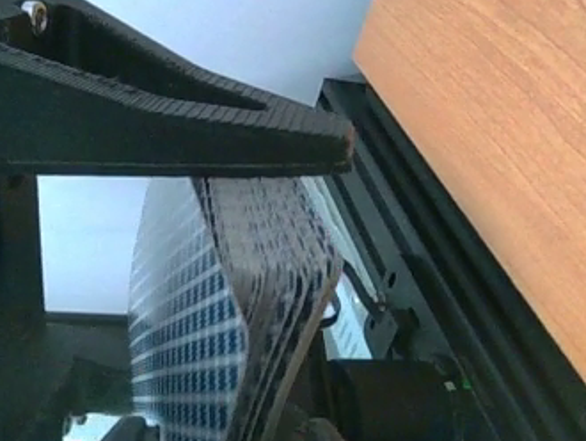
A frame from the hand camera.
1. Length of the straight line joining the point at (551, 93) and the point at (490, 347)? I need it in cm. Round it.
roughly 12 cm
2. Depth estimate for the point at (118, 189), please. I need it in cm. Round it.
roughly 58 cm
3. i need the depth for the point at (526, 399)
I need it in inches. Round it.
roughly 13 in
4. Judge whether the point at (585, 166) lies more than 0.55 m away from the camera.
no
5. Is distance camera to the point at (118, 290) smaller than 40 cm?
no
